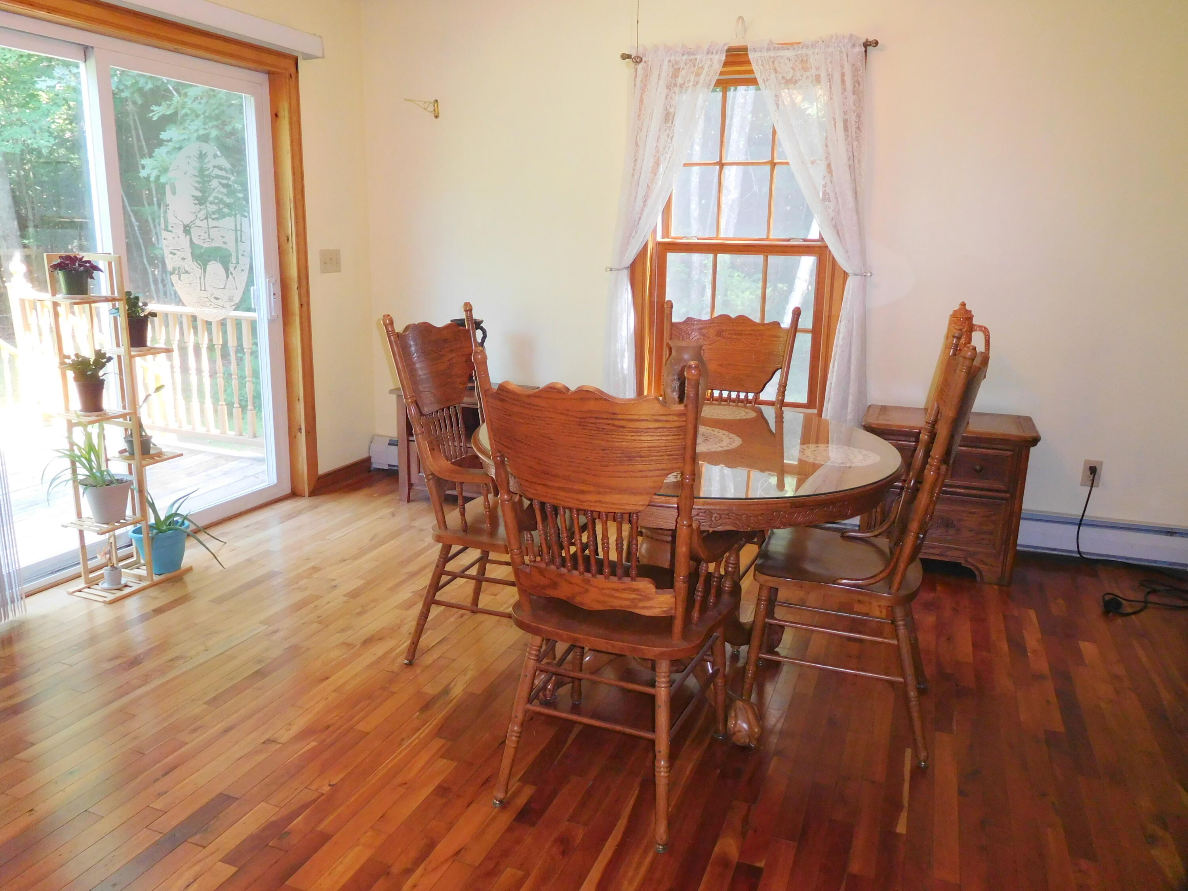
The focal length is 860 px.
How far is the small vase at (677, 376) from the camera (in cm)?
245.2
